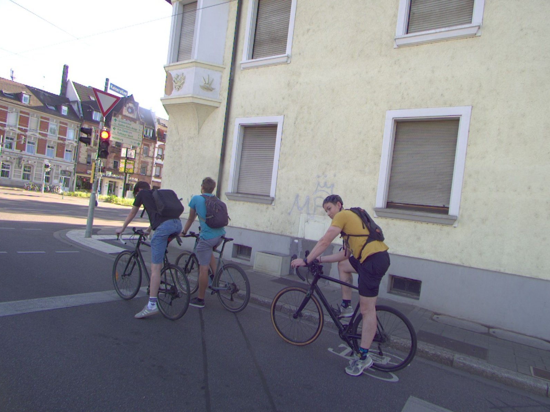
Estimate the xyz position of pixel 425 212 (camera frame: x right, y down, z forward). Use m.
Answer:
(2.90, 0.12, 6.36)

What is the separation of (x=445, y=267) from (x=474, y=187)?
1.45 meters

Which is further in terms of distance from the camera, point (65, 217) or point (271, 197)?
point (65, 217)

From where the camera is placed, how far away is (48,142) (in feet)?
175

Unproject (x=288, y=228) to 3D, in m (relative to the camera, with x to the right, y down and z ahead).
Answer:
(0.33, 0.51, 7.89)

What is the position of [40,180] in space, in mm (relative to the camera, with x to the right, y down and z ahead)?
(-34821, -3635, 52791)

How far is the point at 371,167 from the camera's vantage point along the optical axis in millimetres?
6841

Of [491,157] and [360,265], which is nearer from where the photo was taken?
[360,265]

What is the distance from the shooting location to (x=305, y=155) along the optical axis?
777 cm

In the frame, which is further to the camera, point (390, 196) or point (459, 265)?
point (390, 196)

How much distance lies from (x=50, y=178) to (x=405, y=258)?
60.5 metres

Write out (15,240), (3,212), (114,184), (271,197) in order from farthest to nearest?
(114,184)
(3,212)
(15,240)
(271,197)

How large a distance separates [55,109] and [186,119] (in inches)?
2210

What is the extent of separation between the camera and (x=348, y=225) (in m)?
3.64

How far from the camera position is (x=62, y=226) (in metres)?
12.6

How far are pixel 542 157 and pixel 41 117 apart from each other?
203 feet

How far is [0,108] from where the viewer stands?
4836cm

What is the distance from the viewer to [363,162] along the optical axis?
6947mm

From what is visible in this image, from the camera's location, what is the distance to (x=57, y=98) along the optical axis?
190ft

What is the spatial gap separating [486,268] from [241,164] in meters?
6.04

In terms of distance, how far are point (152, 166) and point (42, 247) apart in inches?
2474

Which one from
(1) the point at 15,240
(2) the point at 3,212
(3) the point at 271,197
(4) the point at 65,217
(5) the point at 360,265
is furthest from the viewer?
(4) the point at 65,217

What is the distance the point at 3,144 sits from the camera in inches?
1927
